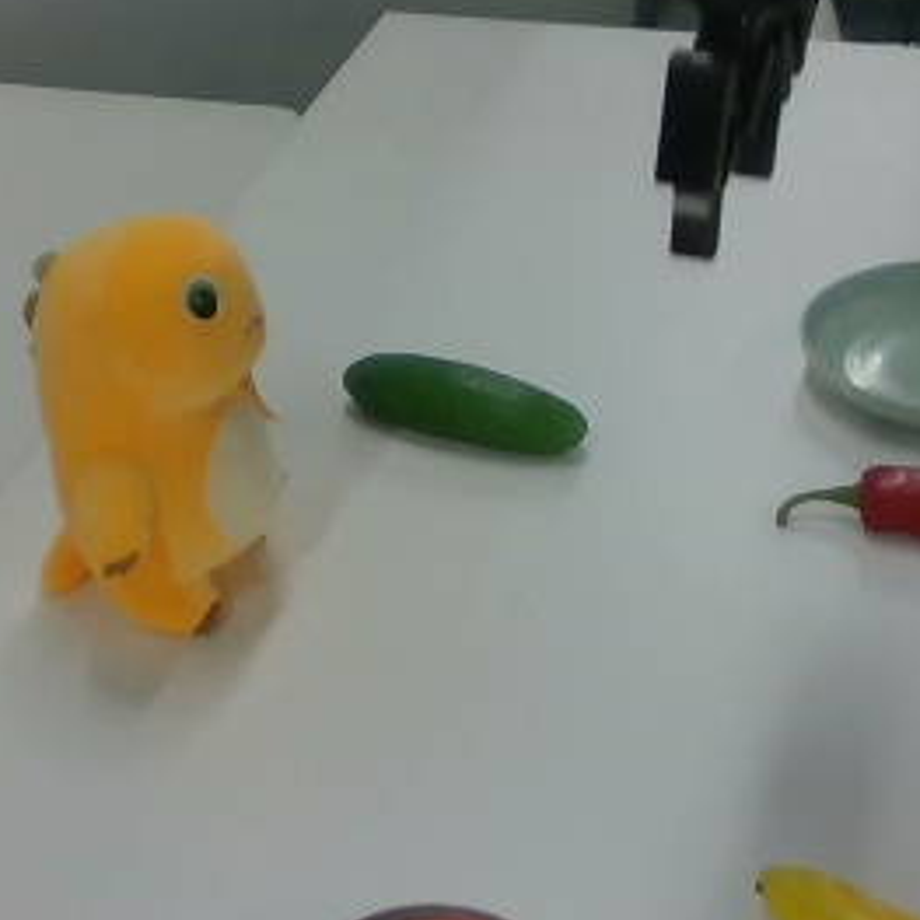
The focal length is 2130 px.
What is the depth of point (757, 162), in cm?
106.1
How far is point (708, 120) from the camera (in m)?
0.94
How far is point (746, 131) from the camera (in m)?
0.97
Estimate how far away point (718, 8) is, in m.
0.94
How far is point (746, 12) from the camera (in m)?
0.94
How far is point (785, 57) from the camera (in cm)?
99.4
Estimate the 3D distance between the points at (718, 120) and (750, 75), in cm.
4.4
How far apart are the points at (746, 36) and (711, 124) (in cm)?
4.6
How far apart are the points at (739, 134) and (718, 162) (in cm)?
2.0
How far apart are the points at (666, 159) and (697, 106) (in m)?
0.03
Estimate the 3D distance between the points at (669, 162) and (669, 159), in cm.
0.2
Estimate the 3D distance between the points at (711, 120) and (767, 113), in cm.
12.2
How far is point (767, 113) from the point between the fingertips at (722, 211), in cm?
5.6
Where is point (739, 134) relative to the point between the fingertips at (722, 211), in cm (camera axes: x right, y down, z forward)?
-0.7, -2.2, -7.2
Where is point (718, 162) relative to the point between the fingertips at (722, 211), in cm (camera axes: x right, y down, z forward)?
-1.9, -0.8, -8.1
